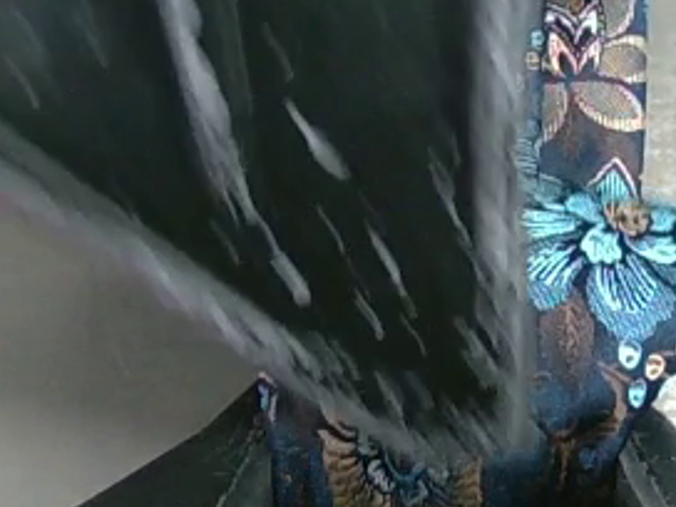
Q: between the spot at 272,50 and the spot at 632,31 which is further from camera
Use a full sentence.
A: Between the spot at 632,31 and the spot at 272,50, the one that lies farther from the camera is the spot at 632,31.
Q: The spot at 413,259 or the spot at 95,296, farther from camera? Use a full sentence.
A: Of the spot at 413,259 and the spot at 95,296, the one with the larger depth is the spot at 95,296.
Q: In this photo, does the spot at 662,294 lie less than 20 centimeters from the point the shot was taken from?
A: yes
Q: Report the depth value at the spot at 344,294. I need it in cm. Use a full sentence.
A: The camera sees the spot at 344,294 at a depth of 8.5 centimeters.
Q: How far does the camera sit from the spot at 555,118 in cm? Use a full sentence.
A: The distance between the camera and the spot at 555,118 comes out to 10.5 centimeters.
